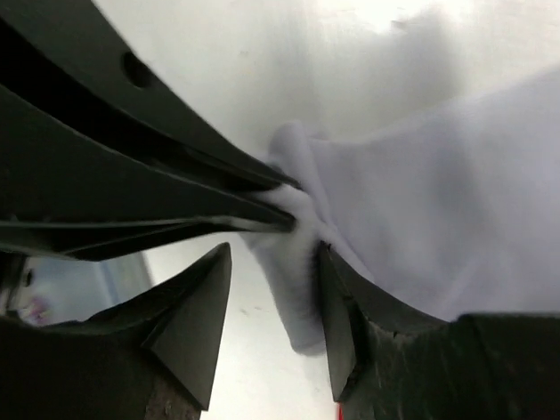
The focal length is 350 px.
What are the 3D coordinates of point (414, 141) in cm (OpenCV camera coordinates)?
(4.9, -2.5, 12.5)

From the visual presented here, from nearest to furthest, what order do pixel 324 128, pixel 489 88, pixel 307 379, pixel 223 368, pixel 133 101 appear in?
pixel 133 101 < pixel 489 88 < pixel 324 128 < pixel 307 379 < pixel 223 368

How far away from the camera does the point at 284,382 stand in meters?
0.214

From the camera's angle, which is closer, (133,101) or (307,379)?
(133,101)

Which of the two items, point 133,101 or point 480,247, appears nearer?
point 133,101

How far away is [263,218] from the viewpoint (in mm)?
121

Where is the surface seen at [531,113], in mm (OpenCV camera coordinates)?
(74, -28, 100)

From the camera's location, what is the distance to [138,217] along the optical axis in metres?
0.081

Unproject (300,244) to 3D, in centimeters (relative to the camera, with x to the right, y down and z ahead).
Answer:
(0.8, 1.4, 14.3)

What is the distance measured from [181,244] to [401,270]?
16.5 centimetres

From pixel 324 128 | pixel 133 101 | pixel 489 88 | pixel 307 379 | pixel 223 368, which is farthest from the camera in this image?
pixel 223 368

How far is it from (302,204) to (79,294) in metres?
0.419

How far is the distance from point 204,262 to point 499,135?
0.104 metres

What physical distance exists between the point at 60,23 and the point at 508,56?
11.4 centimetres

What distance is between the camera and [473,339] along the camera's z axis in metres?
0.033

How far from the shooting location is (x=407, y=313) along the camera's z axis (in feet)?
0.249

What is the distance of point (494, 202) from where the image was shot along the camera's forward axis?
0.371 ft

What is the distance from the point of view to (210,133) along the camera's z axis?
10.2 centimetres

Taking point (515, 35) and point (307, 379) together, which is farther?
point (307, 379)

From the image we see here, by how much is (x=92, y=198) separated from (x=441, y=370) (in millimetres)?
67

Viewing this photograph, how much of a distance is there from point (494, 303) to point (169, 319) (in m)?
0.110

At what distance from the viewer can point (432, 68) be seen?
11.5 centimetres

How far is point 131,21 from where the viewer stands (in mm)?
224
